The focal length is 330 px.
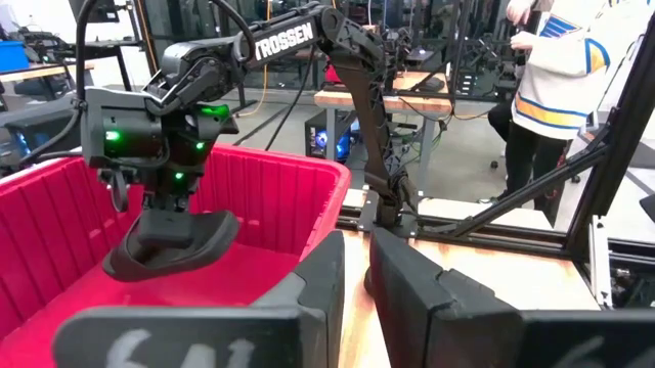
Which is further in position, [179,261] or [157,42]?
[157,42]

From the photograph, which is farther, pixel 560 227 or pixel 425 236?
pixel 560 227

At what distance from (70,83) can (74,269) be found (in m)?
3.425

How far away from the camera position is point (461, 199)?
2.471m

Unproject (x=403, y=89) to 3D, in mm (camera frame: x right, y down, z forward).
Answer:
(431, -568, 1923)

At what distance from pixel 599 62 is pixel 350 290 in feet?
4.660

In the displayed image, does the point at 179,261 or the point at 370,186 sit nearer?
the point at 179,261

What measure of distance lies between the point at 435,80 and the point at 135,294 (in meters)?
2.011

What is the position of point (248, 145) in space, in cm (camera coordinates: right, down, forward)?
(-83.0, -42.3, 338.2)

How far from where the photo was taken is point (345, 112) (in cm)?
238.4

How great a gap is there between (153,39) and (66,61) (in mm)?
2180

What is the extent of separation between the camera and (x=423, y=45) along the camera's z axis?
3372mm

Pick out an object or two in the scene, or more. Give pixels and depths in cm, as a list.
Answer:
- person [558, 72]: 138.5 cm

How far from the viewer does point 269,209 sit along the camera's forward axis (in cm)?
61.6

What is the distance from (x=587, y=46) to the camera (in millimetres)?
1288

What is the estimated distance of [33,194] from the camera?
0.451 meters

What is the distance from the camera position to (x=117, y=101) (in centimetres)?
31.2

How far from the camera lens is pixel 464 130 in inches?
152.03
